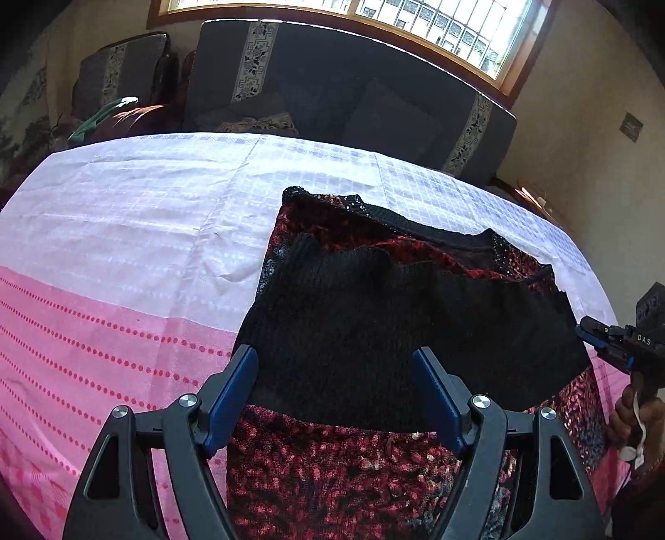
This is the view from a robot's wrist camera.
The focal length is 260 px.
Tell me the distance from the viewpoint to point 436,298. I need it in inches. Answer in JSON. Answer: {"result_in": 6.8}
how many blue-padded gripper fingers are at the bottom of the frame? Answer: There are two.
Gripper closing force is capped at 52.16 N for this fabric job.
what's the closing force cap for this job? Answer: 52.16 N
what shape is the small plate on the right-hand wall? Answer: It's roughly square, looking tilted in this view.
Work out how much farther the dark sofa at 341,96 lies from the camera than the plain black ribbed panel at 395,332 does. I need it in inches. Answer in JSON. Answer: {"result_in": 26.6}
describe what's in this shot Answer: A two-fingered gripper is over a black and red patterned garment laid on a pink and white cloth, with dark seating and a barred window behind and a hand holding another device at the right.
Tell me the distance between the camera and the cloth at 125,233. I need it in inches. Answer in JSON. Answer: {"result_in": 6.1}
Going by depth from the camera, is point 240,146 the nearer one relative to point 491,180? Answer in JSON. Answer: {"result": true}
